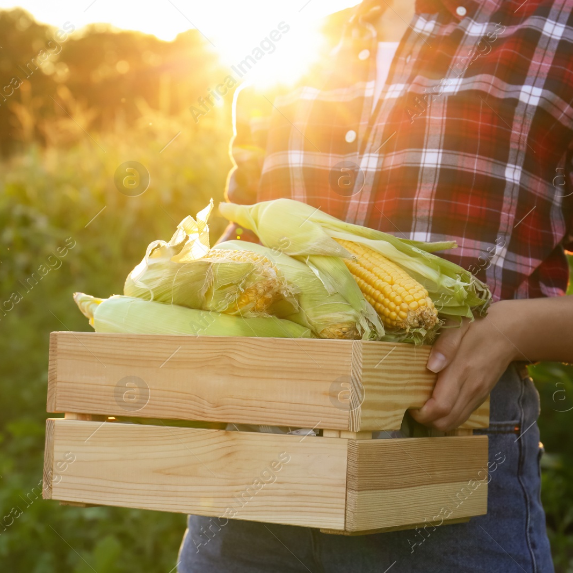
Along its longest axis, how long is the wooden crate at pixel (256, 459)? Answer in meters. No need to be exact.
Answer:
Probably 0.38 meters.
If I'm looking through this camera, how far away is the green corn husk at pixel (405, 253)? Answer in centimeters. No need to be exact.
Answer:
It's 93 centimeters away.
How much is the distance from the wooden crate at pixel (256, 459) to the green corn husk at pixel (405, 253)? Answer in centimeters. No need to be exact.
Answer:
Roughly 24 centimeters in a straight line.
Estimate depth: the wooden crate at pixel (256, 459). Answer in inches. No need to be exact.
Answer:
Depth: 34 inches.
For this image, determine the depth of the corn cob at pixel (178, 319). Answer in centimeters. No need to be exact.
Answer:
Approximately 91 centimeters.
